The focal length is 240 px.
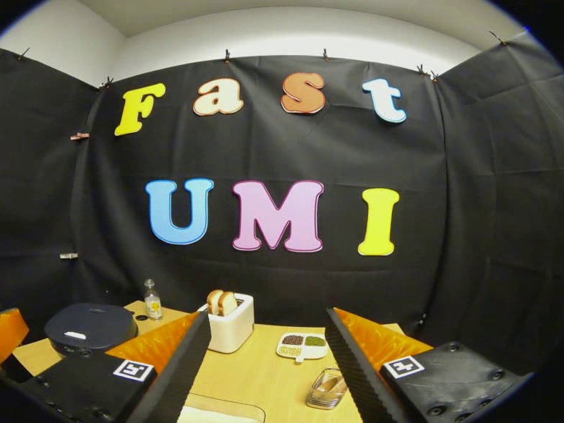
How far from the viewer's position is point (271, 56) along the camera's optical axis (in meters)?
0.935

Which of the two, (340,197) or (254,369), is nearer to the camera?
(254,369)

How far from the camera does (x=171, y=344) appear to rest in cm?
9.4

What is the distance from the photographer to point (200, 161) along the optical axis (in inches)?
35.34

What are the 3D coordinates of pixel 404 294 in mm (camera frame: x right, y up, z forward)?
(558, -421, 881)

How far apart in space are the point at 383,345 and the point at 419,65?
163.4 centimetres

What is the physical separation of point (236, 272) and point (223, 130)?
2.190 ft

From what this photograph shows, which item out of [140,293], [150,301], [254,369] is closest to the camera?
[254,369]

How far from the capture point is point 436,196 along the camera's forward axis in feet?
2.979

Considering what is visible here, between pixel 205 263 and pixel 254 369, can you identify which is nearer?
pixel 254 369

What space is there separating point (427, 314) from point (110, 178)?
1687 millimetres

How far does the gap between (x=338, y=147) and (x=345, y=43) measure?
31.97 inches

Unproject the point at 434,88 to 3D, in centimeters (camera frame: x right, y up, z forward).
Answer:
(89.9, 79.4, 93.4)

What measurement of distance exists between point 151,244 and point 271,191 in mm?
576

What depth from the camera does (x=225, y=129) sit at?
907 mm

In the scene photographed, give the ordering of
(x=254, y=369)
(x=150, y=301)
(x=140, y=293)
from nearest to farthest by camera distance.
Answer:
(x=254, y=369), (x=150, y=301), (x=140, y=293)

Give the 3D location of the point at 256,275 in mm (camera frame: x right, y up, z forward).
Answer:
(-99, -289, 882)

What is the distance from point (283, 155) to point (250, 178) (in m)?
0.166

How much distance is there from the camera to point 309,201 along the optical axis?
900mm

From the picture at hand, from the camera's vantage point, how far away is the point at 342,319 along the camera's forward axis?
127 millimetres

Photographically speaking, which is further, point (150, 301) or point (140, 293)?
point (140, 293)

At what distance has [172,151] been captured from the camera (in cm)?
89.4

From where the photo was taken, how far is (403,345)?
0.277 ft
